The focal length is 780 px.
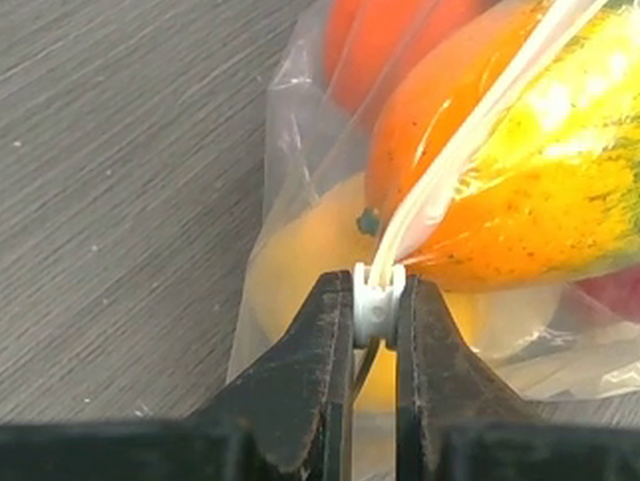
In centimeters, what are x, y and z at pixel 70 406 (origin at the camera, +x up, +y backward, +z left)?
(-5.4, -26.2, 8.0)

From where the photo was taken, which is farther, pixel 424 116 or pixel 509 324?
pixel 509 324

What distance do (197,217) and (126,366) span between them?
0.064 m

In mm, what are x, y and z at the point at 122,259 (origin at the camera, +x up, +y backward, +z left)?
(-7, -290, 71)

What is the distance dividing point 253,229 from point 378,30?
0.106 metres

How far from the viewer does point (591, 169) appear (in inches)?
5.96

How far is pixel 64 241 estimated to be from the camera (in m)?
0.288

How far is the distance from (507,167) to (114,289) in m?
0.177

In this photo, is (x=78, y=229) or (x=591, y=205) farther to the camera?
(x=78, y=229)

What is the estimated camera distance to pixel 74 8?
0.340 m

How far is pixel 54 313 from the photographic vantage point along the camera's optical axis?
27.5 centimetres

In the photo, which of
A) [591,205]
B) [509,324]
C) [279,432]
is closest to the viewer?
[279,432]

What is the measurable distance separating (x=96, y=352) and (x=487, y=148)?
6.83 inches

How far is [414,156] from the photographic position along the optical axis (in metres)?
0.154

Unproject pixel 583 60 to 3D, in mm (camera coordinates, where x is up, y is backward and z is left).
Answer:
(36, -149, -52)

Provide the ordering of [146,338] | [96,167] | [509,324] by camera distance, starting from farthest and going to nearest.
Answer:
[96,167]
[146,338]
[509,324]

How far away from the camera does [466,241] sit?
15.2cm

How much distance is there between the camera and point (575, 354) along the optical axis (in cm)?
20.3

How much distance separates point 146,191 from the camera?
0.305 metres

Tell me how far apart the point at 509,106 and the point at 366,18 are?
0.098m

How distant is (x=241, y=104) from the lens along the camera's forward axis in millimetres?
335

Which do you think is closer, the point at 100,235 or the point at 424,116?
the point at 424,116

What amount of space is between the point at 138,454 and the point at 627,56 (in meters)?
0.144
